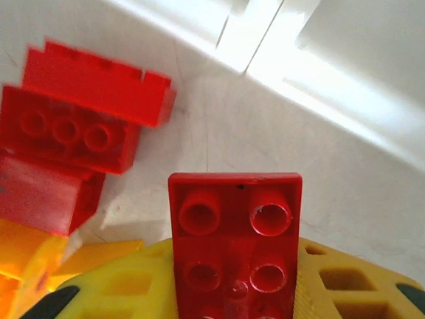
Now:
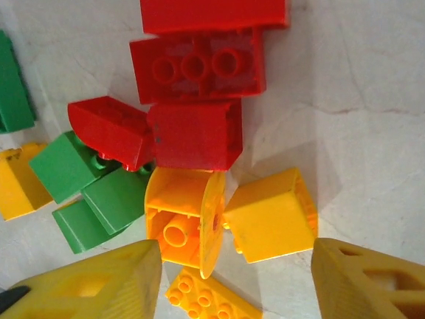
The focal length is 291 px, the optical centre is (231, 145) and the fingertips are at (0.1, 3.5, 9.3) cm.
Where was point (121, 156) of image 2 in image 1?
out of view
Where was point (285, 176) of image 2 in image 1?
[129, 246]
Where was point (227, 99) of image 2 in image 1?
[89, 169]
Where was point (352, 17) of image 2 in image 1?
[217, 131]
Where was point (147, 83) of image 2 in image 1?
[11, 128]
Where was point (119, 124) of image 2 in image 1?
out of view
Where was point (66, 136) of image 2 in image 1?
out of view
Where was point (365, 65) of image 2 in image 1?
[218, 171]
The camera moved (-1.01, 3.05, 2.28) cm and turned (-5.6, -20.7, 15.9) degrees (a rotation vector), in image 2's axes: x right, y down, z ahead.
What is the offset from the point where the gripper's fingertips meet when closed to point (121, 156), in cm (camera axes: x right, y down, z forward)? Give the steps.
Match in image 1: out of view, so can't triangulate
Depth: about 15.3 cm
Right of the camera = (x - centre x) * depth / focal length = (121 - 231) * 15.3 / 291 = -5.8 cm
Down from the camera = (y - centre y) * depth / focal length = (156 - 145) * 15.3 / 291 = 0.6 cm
Offset = (right, down, depth) - fingertips = (-5.8, 0.6, 15.3) - (0.1, 3.5, 9.3) = (-5.9, -2.9, 6.0) cm
Would closing now pinch that exact spot? no
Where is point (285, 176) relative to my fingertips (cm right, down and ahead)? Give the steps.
Match in image 1: (129, 246)
Lens distortion: small
Corrected for the turn = (129, 246) rotated by (5.6, 20.7, -15.9) degrees = (263, 220)
Disparity in y = 220 - 176 = 44 px
Pixels from centre = 220 - 145 = 75 px
Depth = (focal length * move down - pixels from centre * move ahead) / disparity = (291 * 3.05 - 75 * 2.28) / 44 = (887.55 - 171) / 44 = 716.55 / 44 = 16.3 cm
Right of the camera = (x - centre x) * depth / focal length = (285 - 231) * 16.3 / 291 = 3.0 cm
Down from the camera = (y - centre y) * depth / focal length = (176 - 145) * 16.3 / 291 = 1.7 cm
Offset = (right, down, depth) - fingertips = (3.0, 1.7, 16.3) - (0.1, 3.5, 9.3) = (2.9, -1.8, 7.0) cm
Would closing now pinch that exact spot? no
